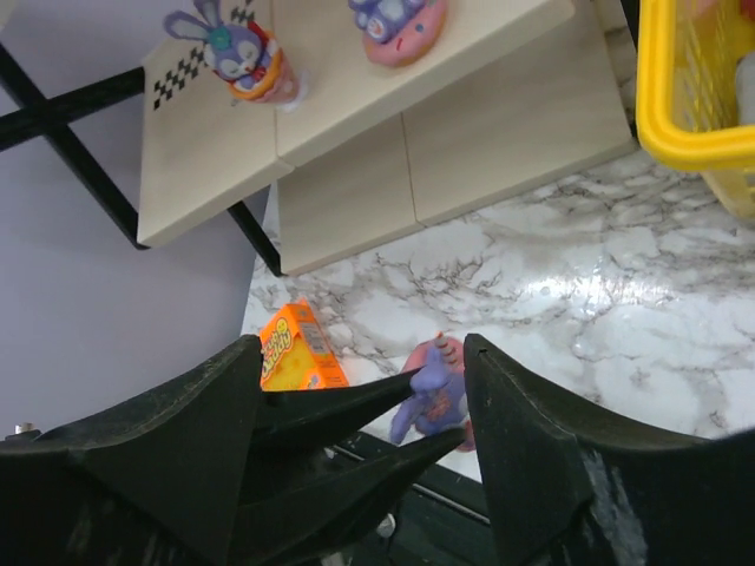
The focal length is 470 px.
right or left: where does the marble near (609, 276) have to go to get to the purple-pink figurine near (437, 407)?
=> left
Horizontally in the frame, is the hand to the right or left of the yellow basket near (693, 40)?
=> left
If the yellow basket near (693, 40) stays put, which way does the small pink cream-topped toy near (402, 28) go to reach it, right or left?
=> right
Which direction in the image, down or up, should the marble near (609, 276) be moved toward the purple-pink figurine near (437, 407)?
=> down
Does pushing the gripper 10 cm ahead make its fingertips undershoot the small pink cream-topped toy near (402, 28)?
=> yes
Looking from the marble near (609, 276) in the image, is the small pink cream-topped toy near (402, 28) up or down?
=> up
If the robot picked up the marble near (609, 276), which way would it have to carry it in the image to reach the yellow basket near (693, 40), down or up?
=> up
